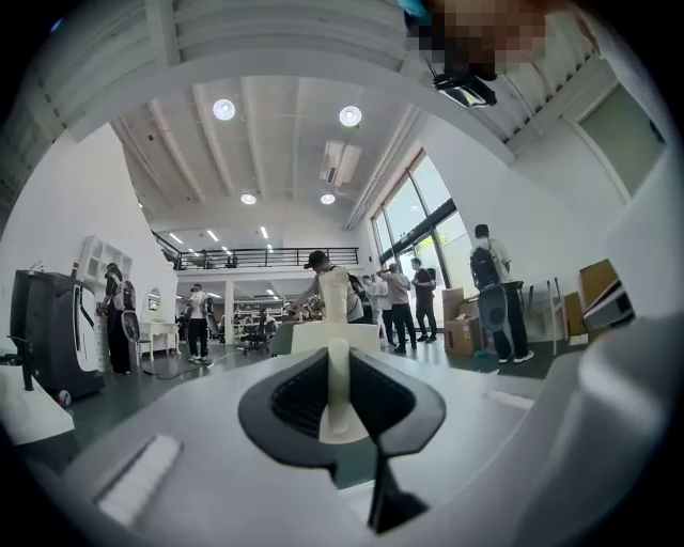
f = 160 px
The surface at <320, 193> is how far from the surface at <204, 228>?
roughly 5.38 metres
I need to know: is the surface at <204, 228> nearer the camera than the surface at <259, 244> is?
yes
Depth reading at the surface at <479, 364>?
roughly 1.36 metres
